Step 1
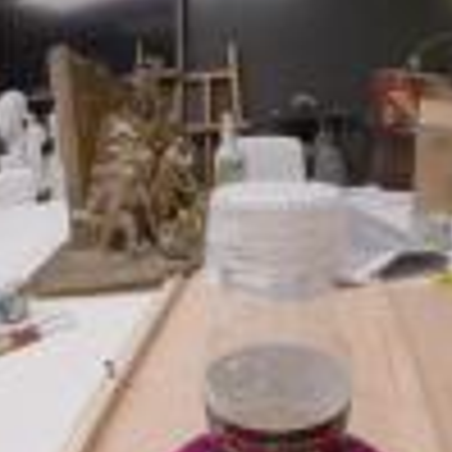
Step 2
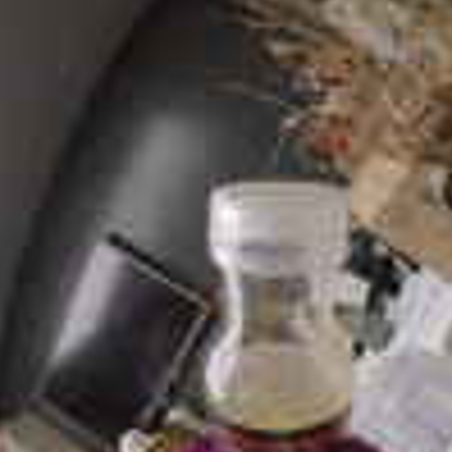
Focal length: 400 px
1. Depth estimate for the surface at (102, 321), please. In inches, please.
105 inches
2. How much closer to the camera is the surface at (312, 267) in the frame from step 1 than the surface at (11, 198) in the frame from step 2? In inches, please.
92 inches
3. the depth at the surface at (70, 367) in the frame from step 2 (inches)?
108 inches
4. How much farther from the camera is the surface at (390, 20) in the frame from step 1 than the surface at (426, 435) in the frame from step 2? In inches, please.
71 inches
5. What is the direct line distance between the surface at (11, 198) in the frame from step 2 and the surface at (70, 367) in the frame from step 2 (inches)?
52 inches
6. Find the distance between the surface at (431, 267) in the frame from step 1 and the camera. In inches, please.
23 inches
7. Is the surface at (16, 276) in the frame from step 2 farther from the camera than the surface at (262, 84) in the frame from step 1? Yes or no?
yes
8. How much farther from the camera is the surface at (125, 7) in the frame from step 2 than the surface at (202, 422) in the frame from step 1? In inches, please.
83 inches
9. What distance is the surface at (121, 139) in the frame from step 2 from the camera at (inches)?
106 inches
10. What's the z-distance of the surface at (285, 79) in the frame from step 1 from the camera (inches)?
96 inches
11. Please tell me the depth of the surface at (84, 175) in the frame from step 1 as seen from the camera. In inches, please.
27 inches
